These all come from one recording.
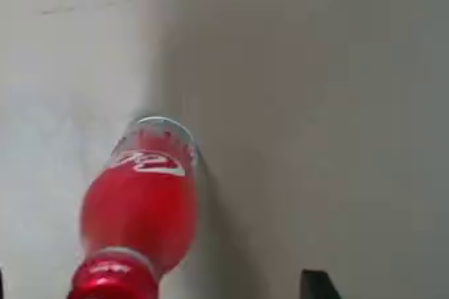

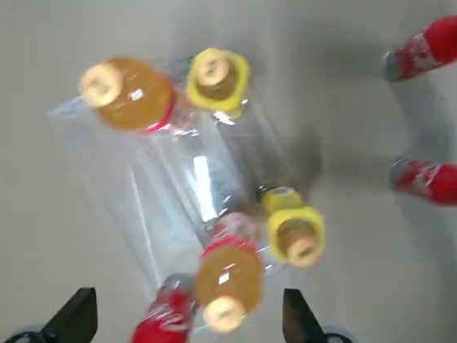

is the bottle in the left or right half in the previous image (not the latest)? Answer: Left.
